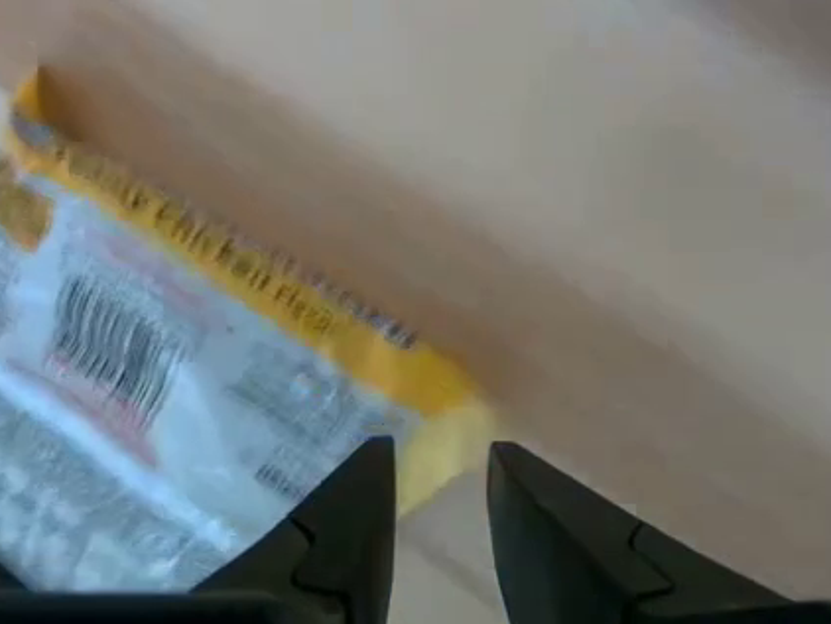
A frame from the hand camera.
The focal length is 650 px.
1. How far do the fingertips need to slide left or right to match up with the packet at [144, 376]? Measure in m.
Left: 0.061 m.
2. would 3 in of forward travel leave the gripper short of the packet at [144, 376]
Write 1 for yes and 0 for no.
0
